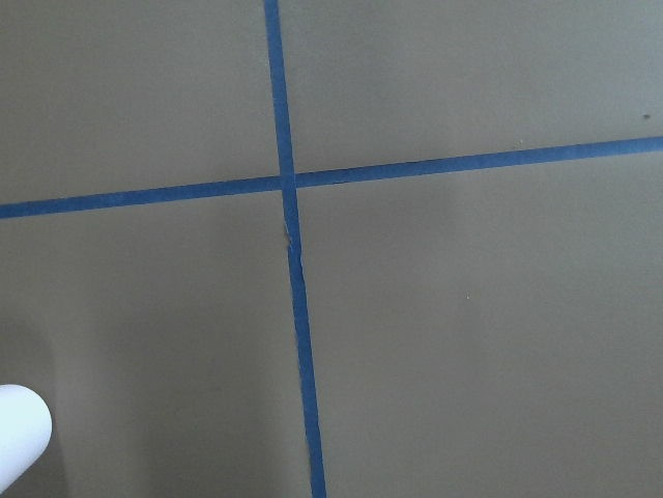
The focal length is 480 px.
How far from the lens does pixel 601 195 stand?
33.8cm

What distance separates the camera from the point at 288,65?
337mm

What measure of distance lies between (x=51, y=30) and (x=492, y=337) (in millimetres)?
377

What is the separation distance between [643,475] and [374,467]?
189 mm

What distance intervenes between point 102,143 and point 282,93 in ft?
0.43

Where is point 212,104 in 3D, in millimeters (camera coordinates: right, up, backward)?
(-84, 100, -336)

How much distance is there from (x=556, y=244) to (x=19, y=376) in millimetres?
385

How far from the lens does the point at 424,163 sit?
336mm

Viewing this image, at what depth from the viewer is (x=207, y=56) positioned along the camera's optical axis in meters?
0.34

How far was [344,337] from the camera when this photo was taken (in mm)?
333

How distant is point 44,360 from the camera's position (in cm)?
33.0

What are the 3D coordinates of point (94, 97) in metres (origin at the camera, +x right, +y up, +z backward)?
(-0.166, 0.105, -0.335)

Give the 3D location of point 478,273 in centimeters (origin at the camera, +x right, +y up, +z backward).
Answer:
(10.2, -1.8, -33.6)

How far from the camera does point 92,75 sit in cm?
33.5

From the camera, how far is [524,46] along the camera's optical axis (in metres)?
0.34

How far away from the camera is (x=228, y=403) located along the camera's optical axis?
330 millimetres

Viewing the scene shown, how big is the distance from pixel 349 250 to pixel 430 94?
12.4 cm

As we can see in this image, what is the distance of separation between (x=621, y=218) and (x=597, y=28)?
0.449 feet
